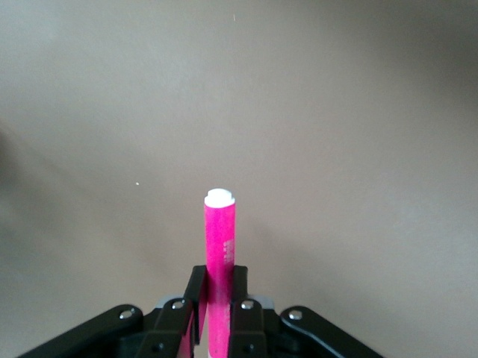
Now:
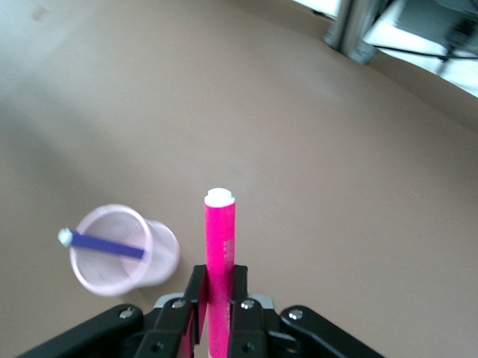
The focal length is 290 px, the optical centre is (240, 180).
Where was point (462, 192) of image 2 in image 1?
[284, 10]
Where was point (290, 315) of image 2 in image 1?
on the gripper
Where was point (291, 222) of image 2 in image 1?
[103, 73]
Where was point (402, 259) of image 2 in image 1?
[219, 95]
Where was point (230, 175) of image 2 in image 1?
[29, 28]
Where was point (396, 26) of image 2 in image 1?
out of view
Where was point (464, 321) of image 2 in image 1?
[276, 146]
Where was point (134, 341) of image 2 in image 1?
on the gripper
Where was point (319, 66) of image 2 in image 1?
out of view
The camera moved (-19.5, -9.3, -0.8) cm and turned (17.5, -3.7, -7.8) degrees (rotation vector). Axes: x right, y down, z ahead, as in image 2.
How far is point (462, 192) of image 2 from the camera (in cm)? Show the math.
Same point in image 1: (284, 10)
Lens distortion: small
Without the rotation = (284, 10) rotated by (-17.5, 3.7, 7.8) degrees = (312, 120)
Shift in x = 312 - 462 = -150 px
Pixels from centre = 312 - 240 = 72 px
Depth = (focal length * move right - pixels from centre * move ahead) / shift = (290 * (-19.5) - 72 * (-0.8)) / (-150) = (-5655 - (-57.6)) / (-150) = -5597.4 / (-150) = 37.3 cm
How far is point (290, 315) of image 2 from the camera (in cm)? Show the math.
Same point in image 1: it moves with the camera, so can't triangulate
Depth ≈ 11.0 cm
